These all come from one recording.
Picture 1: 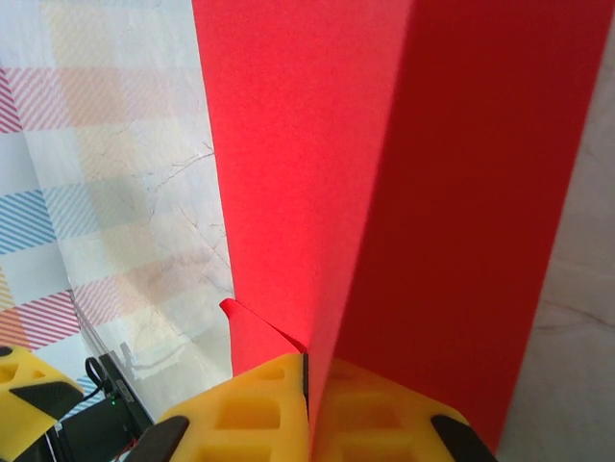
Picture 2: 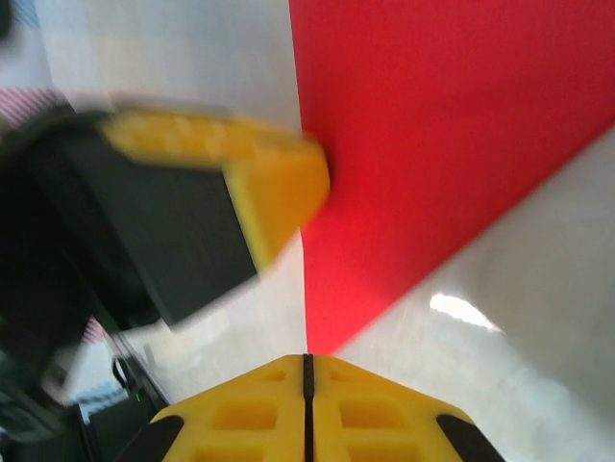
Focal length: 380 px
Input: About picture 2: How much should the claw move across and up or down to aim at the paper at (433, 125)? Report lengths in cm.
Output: 3.1 right, then 5.5 up
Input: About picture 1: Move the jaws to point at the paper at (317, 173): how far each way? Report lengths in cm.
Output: 0.2 right, then 4.6 up
